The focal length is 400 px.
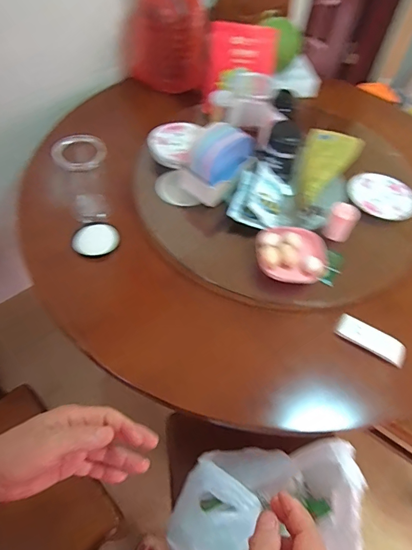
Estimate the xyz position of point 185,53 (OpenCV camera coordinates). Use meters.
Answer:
(-0.062, -0.662, 1.210)

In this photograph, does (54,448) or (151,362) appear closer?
(54,448)

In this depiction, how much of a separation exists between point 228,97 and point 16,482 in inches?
38.36

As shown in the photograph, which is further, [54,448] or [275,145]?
[275,145]

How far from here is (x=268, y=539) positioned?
0.331 m

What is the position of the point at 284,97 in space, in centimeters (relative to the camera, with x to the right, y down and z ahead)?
(21.6, -48.5, 110.7)

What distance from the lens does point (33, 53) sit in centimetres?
114.1

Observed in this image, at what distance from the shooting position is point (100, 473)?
1.431ft

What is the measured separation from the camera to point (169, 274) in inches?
35.03

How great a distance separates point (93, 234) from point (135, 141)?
0.554 metres

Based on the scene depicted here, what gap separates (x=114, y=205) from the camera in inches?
38.65

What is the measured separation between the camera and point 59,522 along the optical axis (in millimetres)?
895

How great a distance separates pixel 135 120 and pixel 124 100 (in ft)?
0.221

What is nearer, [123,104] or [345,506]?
[345,506]

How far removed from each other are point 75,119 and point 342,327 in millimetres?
999

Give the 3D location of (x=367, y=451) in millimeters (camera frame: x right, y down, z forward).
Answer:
(585, 639, 1462)

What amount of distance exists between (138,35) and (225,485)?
3.934 ft

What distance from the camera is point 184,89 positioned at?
1282 mm

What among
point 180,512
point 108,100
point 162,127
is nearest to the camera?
point 180,512

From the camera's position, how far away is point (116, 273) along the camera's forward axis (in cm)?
91.0

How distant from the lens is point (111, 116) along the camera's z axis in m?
1.300

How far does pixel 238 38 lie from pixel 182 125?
0.267m

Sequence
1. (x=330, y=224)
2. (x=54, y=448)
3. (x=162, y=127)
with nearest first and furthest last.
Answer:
(x=54, y=448)
(x=330, y=224)
(x=162, y=127)
